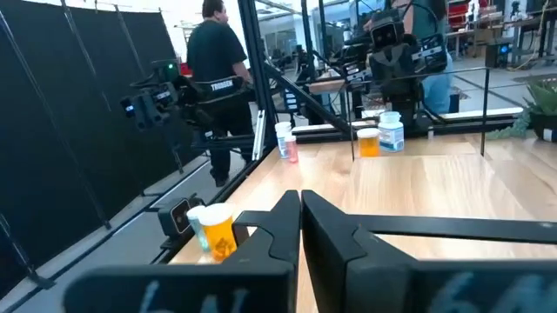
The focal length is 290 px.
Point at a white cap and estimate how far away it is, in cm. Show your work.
Pixel: (218, 213)
Opposite edges: (199, 222), (231, 206)
Apparent size = sqrt((231 - 199)^2 + (222 - 206)^2) = 36 px
True size ≈ 4.7 cm
Depth = focal length * true size / apparent size = 290 * 4.7 / 36 = 37.9 cm
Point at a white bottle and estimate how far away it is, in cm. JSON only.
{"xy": [392, 127], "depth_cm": 61.9}
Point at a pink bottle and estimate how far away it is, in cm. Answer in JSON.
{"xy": [291, 138], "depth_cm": 67.6}
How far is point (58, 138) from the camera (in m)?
1.46
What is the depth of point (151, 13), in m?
2.09
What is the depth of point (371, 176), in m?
0.44
